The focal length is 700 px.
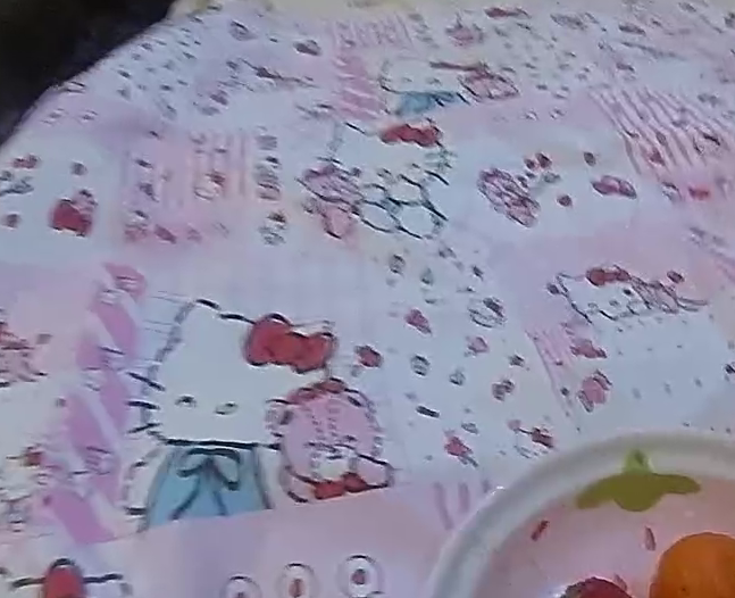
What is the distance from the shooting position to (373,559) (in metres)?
0.236

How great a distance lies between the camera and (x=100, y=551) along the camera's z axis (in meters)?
0.236

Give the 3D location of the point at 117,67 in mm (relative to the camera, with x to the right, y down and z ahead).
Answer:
(-189, -178, 483)

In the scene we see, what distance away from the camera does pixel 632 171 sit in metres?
0.427

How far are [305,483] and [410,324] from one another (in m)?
0.105

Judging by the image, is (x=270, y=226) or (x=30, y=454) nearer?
(x=30, y=454)

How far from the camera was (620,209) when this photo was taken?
0.399 metres

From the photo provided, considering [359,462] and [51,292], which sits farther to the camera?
[51,292]

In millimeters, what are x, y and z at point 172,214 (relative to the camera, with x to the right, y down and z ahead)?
(-115, -53, 400)

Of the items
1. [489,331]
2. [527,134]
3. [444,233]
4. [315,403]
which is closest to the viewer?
[315,403]

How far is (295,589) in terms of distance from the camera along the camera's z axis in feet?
0.760

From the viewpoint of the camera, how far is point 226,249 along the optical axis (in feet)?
1.250

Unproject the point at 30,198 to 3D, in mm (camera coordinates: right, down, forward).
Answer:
(-196, -67, 373)

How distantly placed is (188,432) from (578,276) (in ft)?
0.689

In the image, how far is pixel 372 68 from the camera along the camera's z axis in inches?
23.22

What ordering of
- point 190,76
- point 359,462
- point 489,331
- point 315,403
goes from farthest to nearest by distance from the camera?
point 190,76, point 489,331, point 315,403, point 359,462

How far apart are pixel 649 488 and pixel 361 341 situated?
0.144 meters

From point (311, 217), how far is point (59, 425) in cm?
18.6

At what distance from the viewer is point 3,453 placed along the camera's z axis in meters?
0.266

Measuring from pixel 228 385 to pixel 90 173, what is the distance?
18.3cm

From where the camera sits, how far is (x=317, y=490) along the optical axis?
254mm

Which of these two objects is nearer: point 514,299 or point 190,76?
point 514,299

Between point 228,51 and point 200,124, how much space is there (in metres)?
0.140
